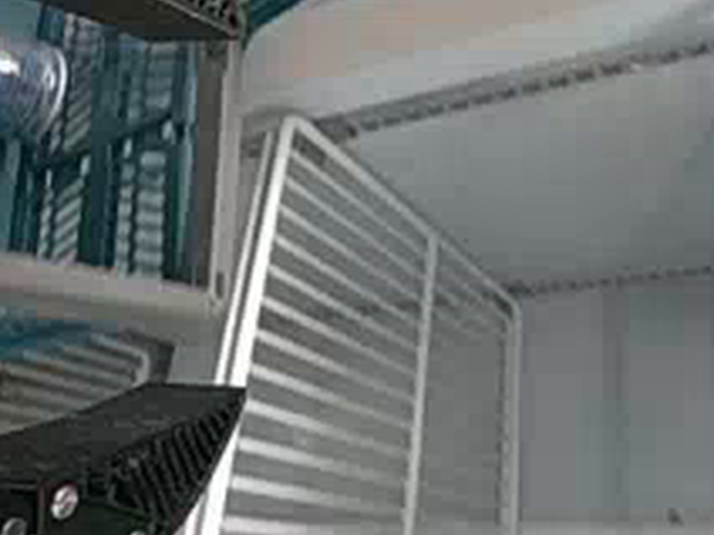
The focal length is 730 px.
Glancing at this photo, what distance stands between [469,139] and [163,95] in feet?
0.546

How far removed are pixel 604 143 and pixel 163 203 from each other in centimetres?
23.9

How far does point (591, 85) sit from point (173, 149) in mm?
203

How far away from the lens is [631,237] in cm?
51.4

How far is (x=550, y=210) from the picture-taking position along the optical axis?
49.1 centimetres

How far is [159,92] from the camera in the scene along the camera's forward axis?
0.357 m

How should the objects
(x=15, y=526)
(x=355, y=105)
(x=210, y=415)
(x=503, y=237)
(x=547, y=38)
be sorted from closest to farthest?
1. (x=15, y=526)
2. (x=210, y=415)
3. (x=547, y=38)
4. (x=355, y=105)
5. (x=503, y=237)

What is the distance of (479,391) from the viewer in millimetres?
619

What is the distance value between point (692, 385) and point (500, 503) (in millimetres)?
182

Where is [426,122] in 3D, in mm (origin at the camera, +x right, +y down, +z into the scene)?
(39, -81, 406)

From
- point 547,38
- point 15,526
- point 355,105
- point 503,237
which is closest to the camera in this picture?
point 15,526

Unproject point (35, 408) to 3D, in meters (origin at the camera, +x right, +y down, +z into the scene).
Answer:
(-0.307, 0.136, 0.794)

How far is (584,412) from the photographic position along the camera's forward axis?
0.600 m

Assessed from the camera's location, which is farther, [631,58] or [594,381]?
[594,381]

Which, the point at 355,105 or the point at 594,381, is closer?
the point at 355,105

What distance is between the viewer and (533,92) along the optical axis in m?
0.368

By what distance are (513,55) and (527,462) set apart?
385 mm

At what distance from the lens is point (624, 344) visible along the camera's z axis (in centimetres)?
59.9

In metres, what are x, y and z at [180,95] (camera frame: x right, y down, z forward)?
(-0.078, -0.079, 0.346)

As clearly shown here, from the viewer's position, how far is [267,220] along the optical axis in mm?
375

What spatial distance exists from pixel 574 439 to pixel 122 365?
1.720 ft

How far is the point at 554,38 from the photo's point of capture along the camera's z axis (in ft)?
1.080

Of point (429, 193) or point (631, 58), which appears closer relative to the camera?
point (631, 58)
